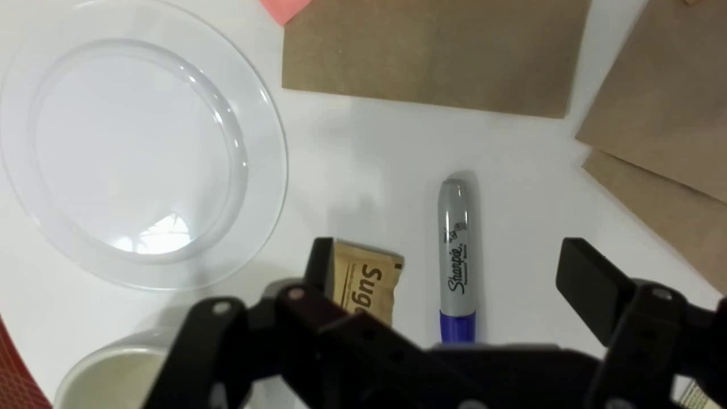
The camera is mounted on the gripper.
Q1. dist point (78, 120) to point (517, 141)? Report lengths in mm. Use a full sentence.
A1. As the crow flies, point (78, 120) to point (517, 141) is 263 millimetres.

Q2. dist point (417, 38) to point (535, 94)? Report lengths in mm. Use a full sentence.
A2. As the crow flies, point (417, 38) to point (535, 94) is 71 millimetres.

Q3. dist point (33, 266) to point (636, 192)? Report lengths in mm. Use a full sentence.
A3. As the crow flies, point (33, 266) to point (636, 192) is 395 millimetres.

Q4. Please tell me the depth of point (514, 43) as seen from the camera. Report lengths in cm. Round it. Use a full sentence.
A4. The depth of point (514, 43) is 22 centimetres.

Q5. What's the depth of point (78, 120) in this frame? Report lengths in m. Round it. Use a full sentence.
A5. Point (78, 120) appears at a camera distance of 0.25 metres.

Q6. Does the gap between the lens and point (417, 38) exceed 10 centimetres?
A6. yes

